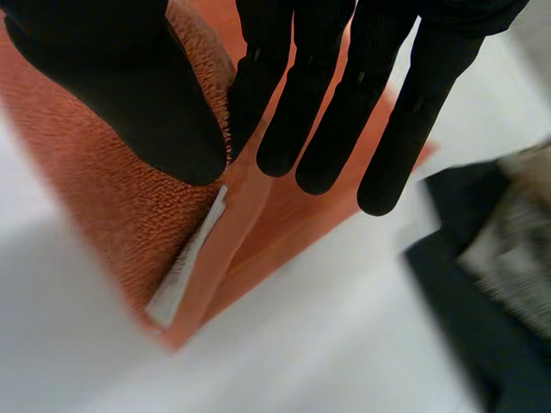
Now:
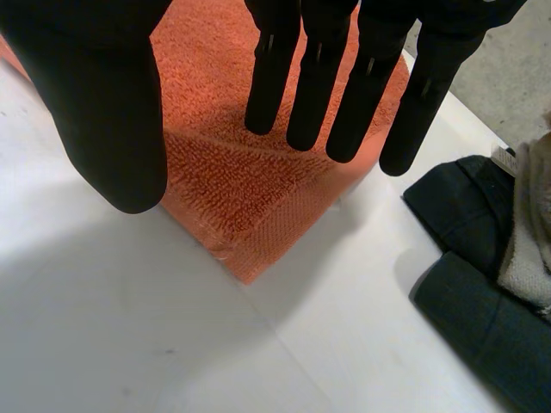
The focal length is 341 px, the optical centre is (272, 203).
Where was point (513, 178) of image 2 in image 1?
[512, 182]
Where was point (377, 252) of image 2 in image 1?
[385, 223]
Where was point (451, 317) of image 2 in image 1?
[420, 273]
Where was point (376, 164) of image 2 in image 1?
hidden
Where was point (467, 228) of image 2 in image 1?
[454, 217]
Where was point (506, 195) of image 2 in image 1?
[494, 198]
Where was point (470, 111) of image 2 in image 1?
[535, 85]
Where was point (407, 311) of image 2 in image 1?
[393, 264]
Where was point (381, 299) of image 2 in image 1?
[378, 254]
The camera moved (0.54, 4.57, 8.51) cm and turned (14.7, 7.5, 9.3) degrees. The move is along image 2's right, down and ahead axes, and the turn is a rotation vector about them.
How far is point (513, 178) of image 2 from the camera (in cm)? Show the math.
Same point in image 1: (512, 182)
Lens distortion: small
Without the rotation = (512, 182) rotated by (-14.7, -7.5, -9.3) degrees = (452, 236)
Disparity in x = 452 - 513 = -61 px
Pixels from centre = 452 - 272 = 180 px
Depth = (focal length · move right - pixels from centre · move ahead) / disparity = (341 · 0.54 - 180 · 8.51) / (-61) = (184.14 - 1531.8) / (-61) = -1347.66 / (-61) = 22.1 cm
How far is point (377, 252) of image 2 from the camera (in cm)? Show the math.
Same point in image 1: (385, 223)
Lens distortion: small
Without the rotation = (385, 223) rotated by (-14.7, -7.5, -9.3) degrees = (350, 296)
Disparity in y = 296 - 252 = 44 px
Pixels from centre = 296 - 203 = 93 px
Depth = (focal length · move down - pixels from centre · move ahead) / disparity = (341 · 4.57 - 93 · 8.51) / 44 = (1558.37 - 791.43) / 44 = 766.94 / 44 = 17.4 cm
